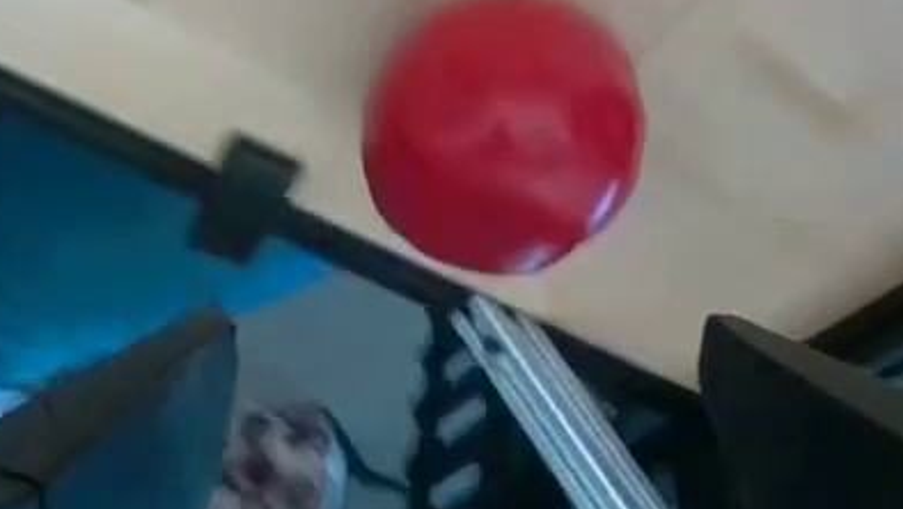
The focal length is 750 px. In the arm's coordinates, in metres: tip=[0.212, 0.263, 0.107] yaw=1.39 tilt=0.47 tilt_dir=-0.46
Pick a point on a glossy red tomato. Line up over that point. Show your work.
Glossy red tomato: pixel (505, 118)
Spot straight below the gripper: (507, 53)
Error right in the image ~ 0.000 m
Error up in the image ~ -0.008 m
Image right, in the arm's axes = (cos(yaw), sin(yaw)) = (cos(1.39), sin(1.39)) = (0.180, 0.984)
Image up, in the arm's axes = (-sin(yaw), cos(yaw)) = (-0.984, 0.180)
Move = error right * image right + error up * image up = 0.000 * (0.180, 0.984) + (-0.008) * (-0.984, 0.180) = (0.008, -0.001) m
Target = tip + move = (0.212, 0.263) + (0.008, -0.001) = (0.220, 0.262) m
Length of the move = sqrt(0.008**2 + (-0.001)**2) = 0.008 m
Lined up before moving (within 0.02 m)? 0.008 < 0.02, so yes
